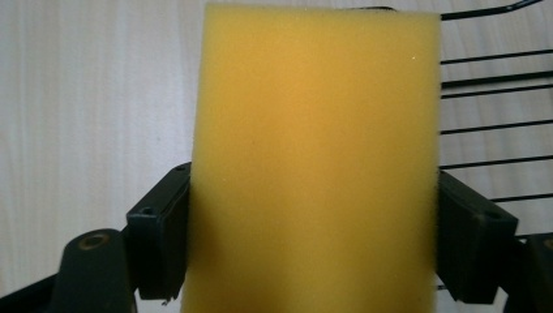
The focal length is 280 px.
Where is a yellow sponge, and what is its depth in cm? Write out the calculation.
Pixel: (316, 155)
Endpoints: (193, 158), (436, 164)
Span in pixels = √((436 - 193)² + (164 - 158)²) = 243 px
True span ≈ 6.7 cm
Distance = focal length × true span / span in pixels = 280 × 6.7 / 243 = 7.7 cm
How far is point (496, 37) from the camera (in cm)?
18.2
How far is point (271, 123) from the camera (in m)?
0.075
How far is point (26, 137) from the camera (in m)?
0.184
